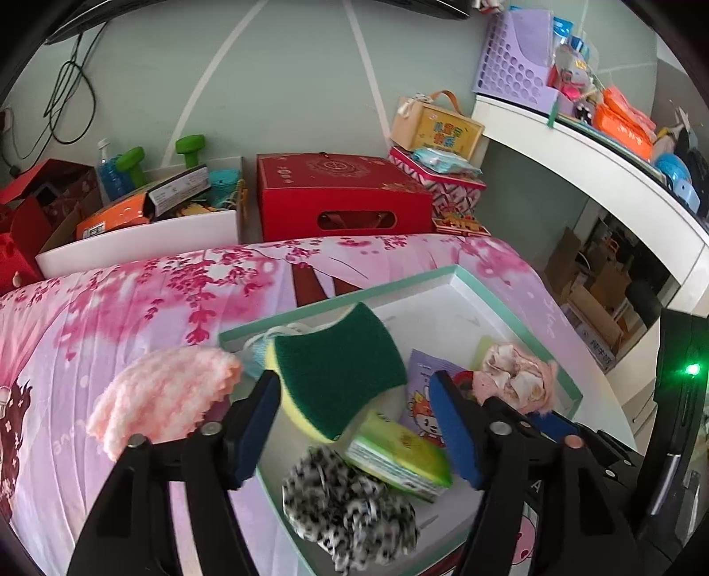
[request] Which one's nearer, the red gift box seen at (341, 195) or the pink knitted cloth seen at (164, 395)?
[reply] Depth-wise, of the red gift box seen at (341, 195) and the pink knitted cloth seen at (164, 395), the nearer is the pink knitted cloth.
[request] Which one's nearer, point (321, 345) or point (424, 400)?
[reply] Depth-wise, of point (321, 345) and point (424, 400), the nearer is point (321, 345).
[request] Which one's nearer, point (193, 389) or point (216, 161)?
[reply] Depth-wise, of point (193, 389) and point (216, 161), the nearer is point (193, 389).
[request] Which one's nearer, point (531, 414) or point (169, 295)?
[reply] Depth-wise, of point (531, 414) and point (169, 295), the nearer is point (531, 414).
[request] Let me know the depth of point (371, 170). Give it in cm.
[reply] Measured from the camera, point (371, 170) is 53.9 centimeters away.
